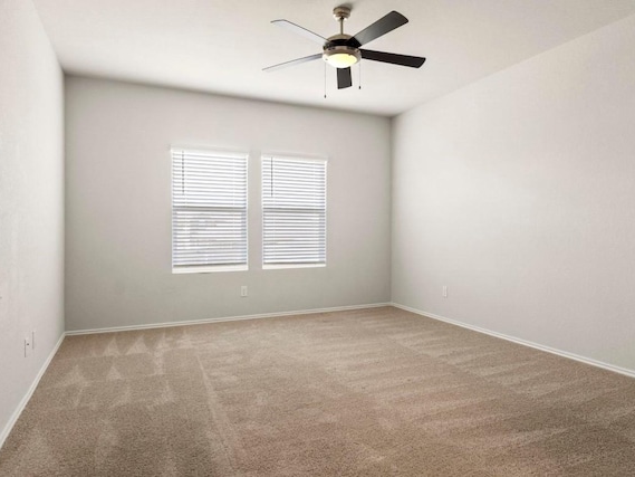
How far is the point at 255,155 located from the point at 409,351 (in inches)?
120

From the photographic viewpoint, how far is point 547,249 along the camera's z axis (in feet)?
12.3

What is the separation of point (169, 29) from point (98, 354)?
2878 mm

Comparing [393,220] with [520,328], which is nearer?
[520,328]

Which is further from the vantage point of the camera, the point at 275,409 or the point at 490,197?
the point at 490,197

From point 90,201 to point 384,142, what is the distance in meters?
3.91

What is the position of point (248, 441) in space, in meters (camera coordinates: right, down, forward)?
(-0.36, 1.07, 2.13)

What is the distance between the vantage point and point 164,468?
74.5 inches

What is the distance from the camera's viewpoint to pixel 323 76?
4331 mm

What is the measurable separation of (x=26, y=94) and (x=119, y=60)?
57.6 inches

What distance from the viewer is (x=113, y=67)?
4.15 metres

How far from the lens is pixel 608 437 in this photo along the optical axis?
2.15 meters

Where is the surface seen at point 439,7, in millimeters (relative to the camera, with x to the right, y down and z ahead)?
(896, -1701, 2967)

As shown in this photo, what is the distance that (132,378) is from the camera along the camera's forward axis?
10.1ft

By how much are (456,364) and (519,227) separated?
160 centimetres

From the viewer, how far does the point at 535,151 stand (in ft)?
12.7

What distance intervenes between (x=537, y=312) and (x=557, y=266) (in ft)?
1.63

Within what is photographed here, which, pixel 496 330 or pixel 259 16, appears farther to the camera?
pixel 496 330

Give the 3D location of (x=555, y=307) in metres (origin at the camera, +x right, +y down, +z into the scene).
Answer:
(2.18, 0.63, 3.67)

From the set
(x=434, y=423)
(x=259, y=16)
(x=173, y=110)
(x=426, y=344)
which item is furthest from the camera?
(x=173, y=110)

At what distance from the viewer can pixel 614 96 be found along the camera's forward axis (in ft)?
10.5

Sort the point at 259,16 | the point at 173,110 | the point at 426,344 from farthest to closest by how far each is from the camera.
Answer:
the point at 173,110, the point at 426,344, the point at 259,16

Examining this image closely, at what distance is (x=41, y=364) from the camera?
316 centimetres
